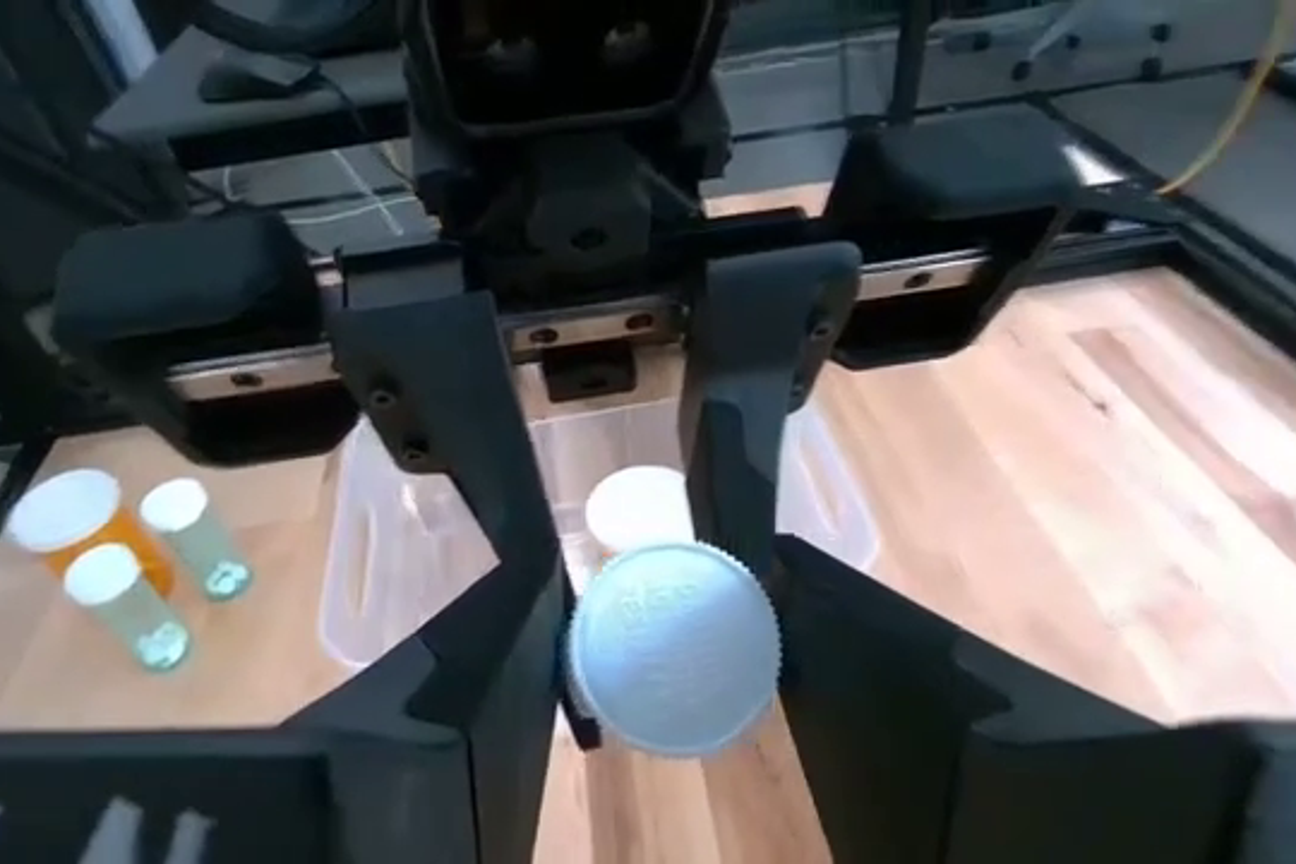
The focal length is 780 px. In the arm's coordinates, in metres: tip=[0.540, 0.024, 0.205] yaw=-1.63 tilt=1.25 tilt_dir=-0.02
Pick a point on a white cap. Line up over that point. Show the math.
White cap: at (675, 649)
Spot straight below the gripper: below the image
Gap right in the image ~ -0.001 m
Gap up in the image ~ -0.020 m (measured parallel to the ground, though from here the point appears above the landing spot)
Image right, in the arm's axes = (cos(yaw), sin(yaw)) = (cos(-1.63), sin(-1.63)) = (-0.059, -0.998)
Image up, in the arm's axes = (-sin(yaw), cos(yaw)) = (0.998, -0.059)
Move = gap right * image right + gap up * image up = -0.001 * (-0.059, -0.998) + (-0.020) * (0.998, -0.059) = (-0.020, 0.002) m
Goal = tip + move = (0.540, 0.024) + (-0.020, 0.002) = (0.520, 0.026) m
Distance to move = sqrt((-0.020)**2 + 0.002**2) = 0.02010 m
Lined up before moving (within 0.02 m)? 0.02010 >= 0.02, so no
